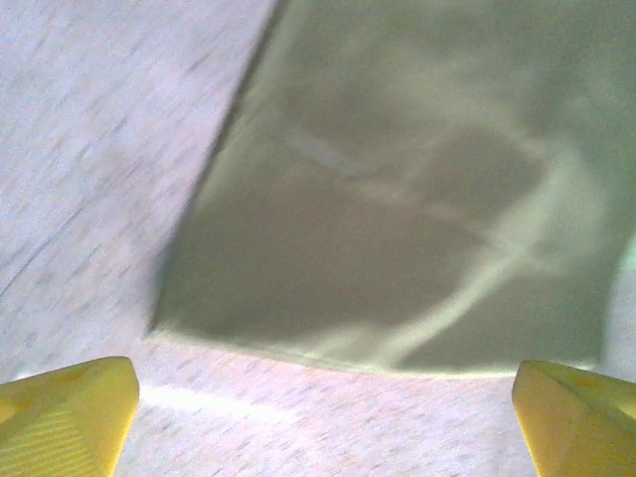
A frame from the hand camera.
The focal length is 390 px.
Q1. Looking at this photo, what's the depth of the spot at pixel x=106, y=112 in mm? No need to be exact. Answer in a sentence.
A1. From where the picture was taken, the spot at pixel x=106, y=112 is about 174 millimetres away.

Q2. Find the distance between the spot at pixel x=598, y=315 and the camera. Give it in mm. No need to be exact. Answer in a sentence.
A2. From the viewpoint of this photo, the spot at pixel x=598, y=315 is 385 millimetres away.

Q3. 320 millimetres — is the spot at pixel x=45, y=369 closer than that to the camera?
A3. yes

